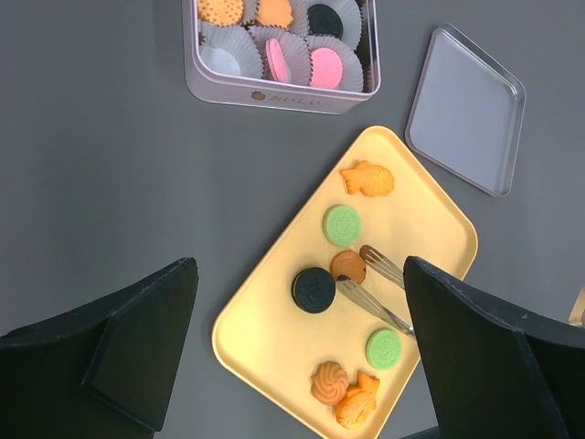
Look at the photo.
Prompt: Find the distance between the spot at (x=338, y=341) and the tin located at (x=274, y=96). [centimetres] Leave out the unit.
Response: 25.6

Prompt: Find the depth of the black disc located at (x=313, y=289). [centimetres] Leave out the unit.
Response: 35.6

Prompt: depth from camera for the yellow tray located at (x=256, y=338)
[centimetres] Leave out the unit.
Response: 33.9

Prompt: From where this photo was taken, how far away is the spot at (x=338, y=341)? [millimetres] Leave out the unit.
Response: 376

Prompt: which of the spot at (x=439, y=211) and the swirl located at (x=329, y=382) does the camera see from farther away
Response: spot at (x=439, y=211)

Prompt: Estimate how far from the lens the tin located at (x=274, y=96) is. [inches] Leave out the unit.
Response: 13.2

